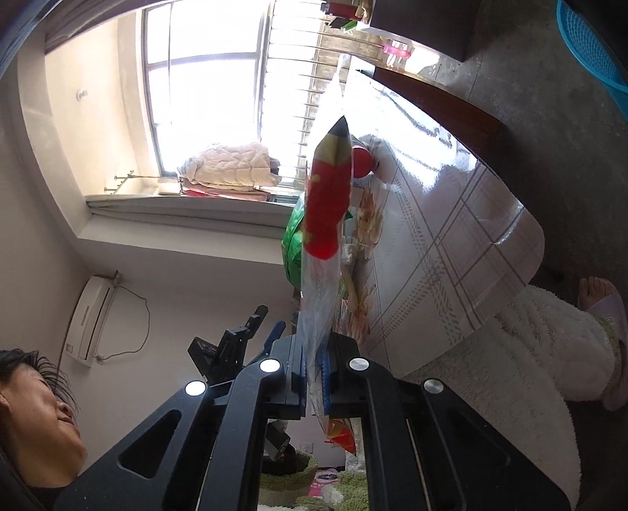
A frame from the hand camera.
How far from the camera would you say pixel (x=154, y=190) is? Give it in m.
approximately 2.565m
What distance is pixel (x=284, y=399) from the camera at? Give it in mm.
approximately 67mm
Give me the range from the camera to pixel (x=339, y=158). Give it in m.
approximately 0.066m
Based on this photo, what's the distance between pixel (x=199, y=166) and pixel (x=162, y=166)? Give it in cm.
approximately 115.3cm
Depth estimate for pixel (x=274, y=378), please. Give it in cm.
approximately 7.4cm
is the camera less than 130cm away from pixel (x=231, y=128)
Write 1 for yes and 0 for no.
0
